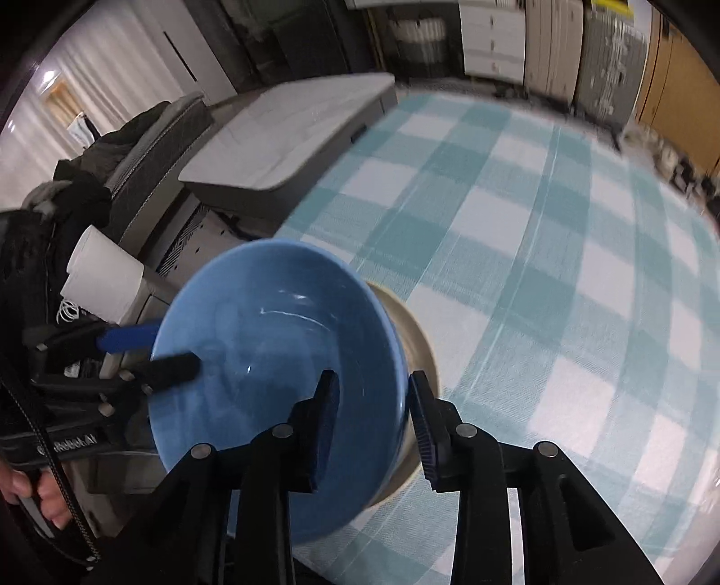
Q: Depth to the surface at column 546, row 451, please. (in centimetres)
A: Roughly 6.6 cm.
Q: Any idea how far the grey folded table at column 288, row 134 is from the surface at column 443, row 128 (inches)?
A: Estimated: 17.9 in.
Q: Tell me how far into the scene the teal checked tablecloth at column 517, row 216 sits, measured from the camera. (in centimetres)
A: It's 27.6 cm away.
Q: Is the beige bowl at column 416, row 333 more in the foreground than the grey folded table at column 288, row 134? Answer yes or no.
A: yes
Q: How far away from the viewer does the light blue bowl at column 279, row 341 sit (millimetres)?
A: 190 mm or so.
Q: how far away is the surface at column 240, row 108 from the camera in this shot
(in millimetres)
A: 1228 mm from the camera.
